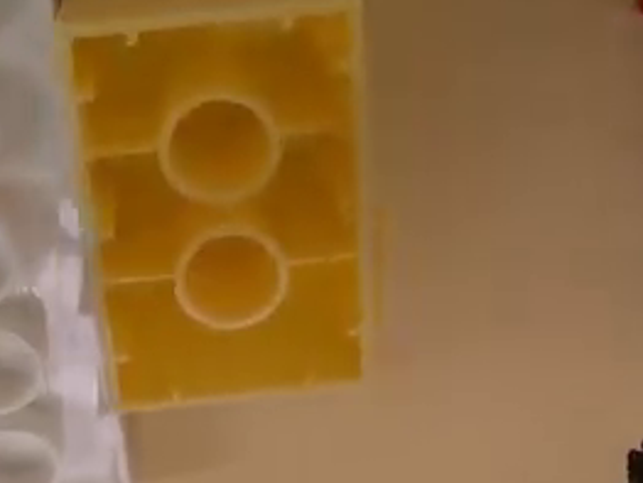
Q1. How far into the scene is point (69, 248), counting from the camera, in cm? Answer in a sentence.
A1. The camera is 12.2 centimeters from point (69, 248).

Q2. Is point (67, 180) nearer the camera than point (374, 378), or is it the reverse? Tell me briefly.
A2. point (67, 180)

Q3. how far away is point (538, 28) from the camera in this shot
[cm] Tell me briefly.
A3. Depth: 13.2 centimeters.

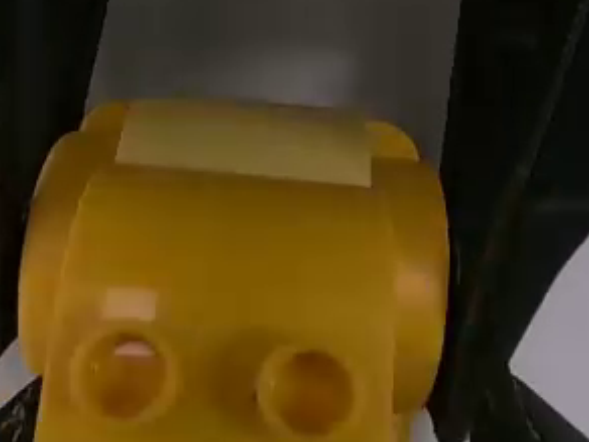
Q4. How far into the scene is point (97, 362), counting from the camera, in cm? Answer in a sentence.
A4. The camera is 7.8 centimeters from point (97, 362).

Q5. Is point (424, 128) nearer the camera than point (341, 386), or is it the reverse? Tell me briefly.
A5. point (341, 386)

Q6. how far away is point (493, 271) from the camera in this shot
[cm] Tell me briefly.
A6. Depth: 9.6 centimeters.

